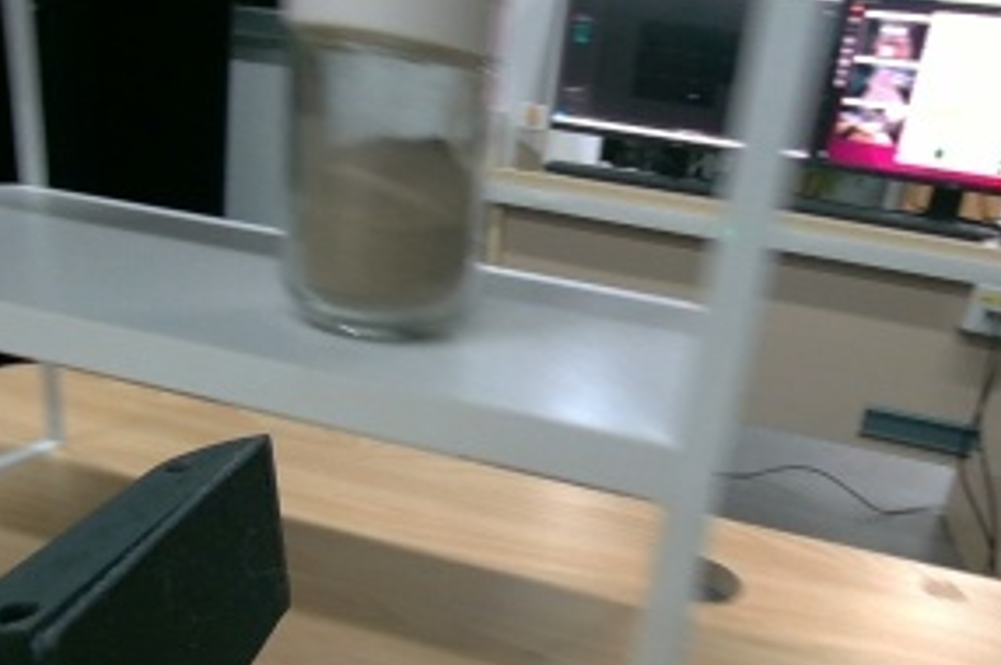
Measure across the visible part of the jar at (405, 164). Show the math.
Physical size: about 5.4 cm
Opposite edges: (288, 164), (481, 164)
Size in pixels = 481 - 288 = 193 px
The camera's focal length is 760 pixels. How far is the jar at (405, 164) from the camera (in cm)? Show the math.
Depth = focal length * physical size / size in pixels = 760 * 5.4 / 193 = 21.3 cm
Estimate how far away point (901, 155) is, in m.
1.562
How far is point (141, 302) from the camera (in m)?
0.215
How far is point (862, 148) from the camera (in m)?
1.577
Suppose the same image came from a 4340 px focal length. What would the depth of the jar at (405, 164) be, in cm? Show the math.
Depth = focal length * physical size / size in pixels = 4340 * 5.4 / 193 = 121.4 cm
